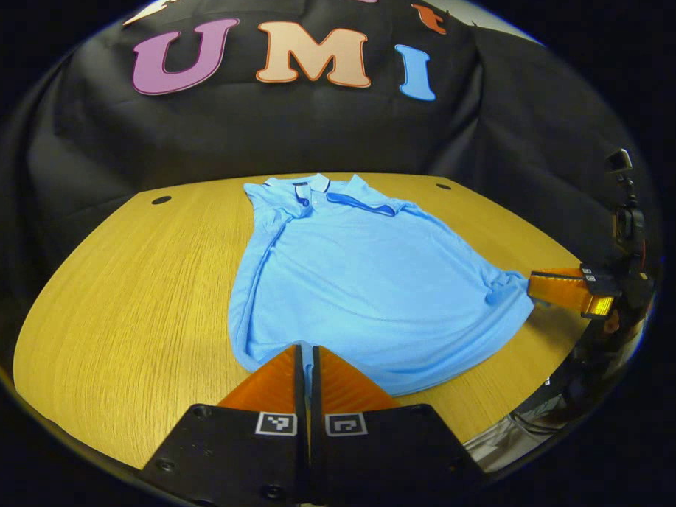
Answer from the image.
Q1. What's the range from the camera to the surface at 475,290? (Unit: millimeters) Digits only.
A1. 250

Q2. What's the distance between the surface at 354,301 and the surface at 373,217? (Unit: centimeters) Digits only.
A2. 21.7

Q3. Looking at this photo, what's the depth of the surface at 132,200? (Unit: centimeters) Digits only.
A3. 45.7

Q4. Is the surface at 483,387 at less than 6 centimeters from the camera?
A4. No

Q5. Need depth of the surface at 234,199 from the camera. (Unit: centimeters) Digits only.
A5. 45.8

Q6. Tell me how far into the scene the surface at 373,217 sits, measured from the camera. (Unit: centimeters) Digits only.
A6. 40.2

